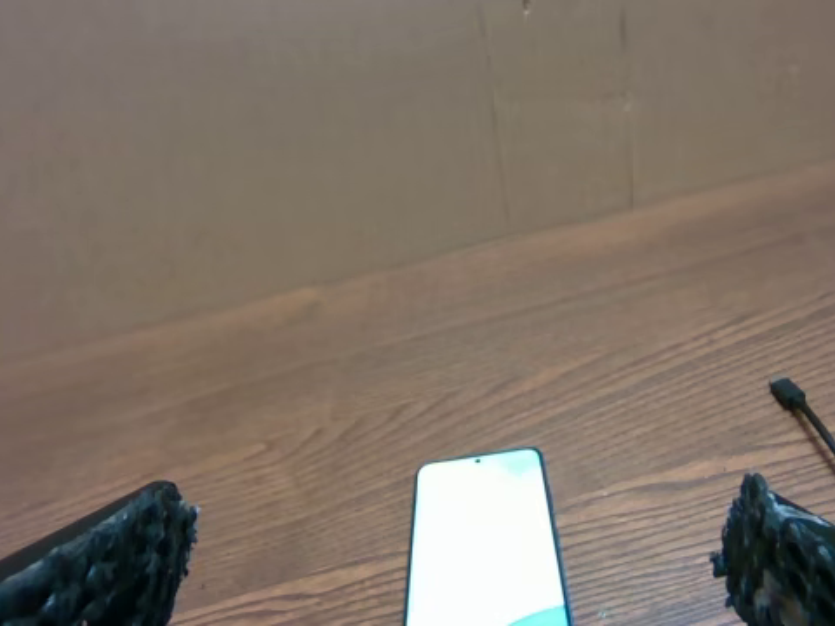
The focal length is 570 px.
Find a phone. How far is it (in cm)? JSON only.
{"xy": [487, 581], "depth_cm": 26.1}
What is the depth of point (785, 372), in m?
0.362
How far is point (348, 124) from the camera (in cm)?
55.9
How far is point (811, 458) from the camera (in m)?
0.301
